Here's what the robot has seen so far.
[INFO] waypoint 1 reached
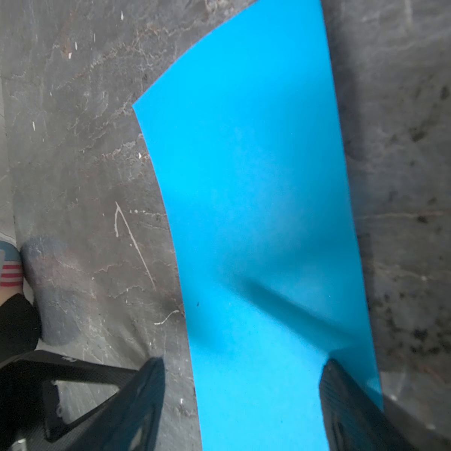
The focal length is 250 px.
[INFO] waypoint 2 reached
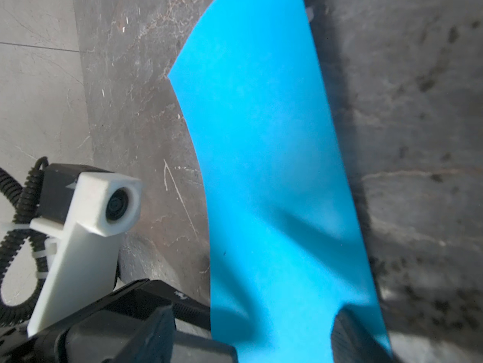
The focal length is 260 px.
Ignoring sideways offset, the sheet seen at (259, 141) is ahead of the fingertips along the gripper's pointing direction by 0.046 meters.
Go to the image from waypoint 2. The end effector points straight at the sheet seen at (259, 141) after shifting 0.004 meters to the right and 0.048 meters up.
